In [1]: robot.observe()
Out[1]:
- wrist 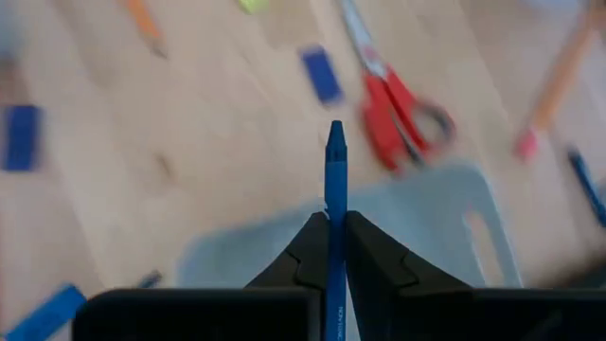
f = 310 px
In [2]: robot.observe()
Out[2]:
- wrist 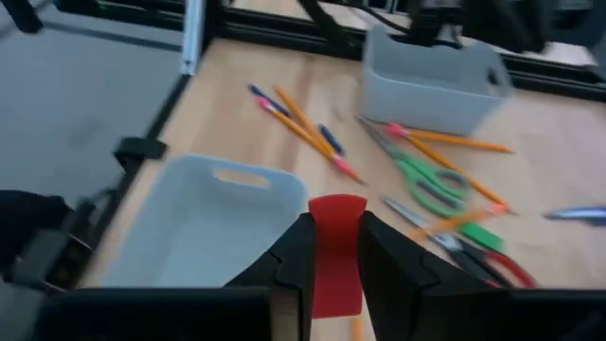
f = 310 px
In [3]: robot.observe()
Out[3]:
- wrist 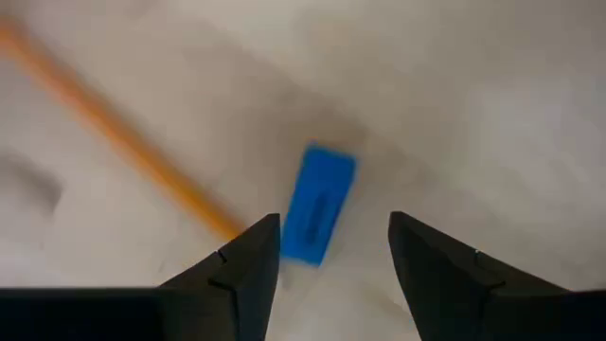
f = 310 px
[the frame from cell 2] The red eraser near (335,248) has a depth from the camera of 0.101 m.
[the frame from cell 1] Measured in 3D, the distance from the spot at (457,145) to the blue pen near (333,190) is 0.219 m.
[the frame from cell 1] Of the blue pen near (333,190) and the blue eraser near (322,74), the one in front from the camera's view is the blue pen.
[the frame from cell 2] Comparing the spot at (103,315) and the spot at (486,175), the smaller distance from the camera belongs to the spot at (103,315).
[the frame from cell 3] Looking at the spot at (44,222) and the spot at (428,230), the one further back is the spot at (44,222).
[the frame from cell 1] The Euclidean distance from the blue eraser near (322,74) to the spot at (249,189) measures 0.117 m.
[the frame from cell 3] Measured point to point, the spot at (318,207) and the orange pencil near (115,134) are 0.095 m apart.
